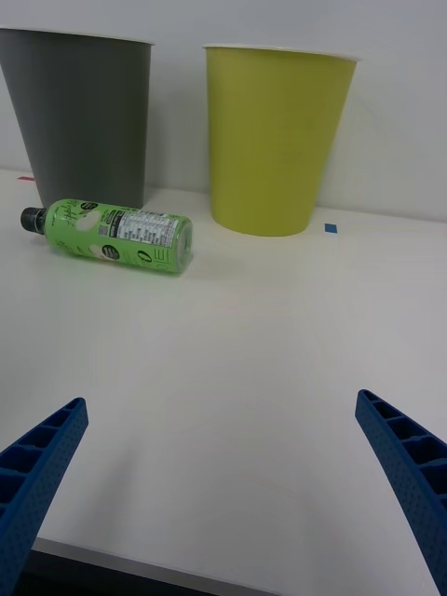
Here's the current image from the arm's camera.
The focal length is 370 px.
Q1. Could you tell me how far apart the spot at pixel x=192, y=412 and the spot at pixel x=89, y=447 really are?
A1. ~70mm.

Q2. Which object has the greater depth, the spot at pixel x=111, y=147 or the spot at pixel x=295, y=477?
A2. The spot at pixel x=111, y=147.

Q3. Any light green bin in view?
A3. Yes.

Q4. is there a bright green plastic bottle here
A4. Yes.

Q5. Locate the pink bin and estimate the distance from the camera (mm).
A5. Not in view.

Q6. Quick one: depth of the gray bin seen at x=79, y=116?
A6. ~452mm.

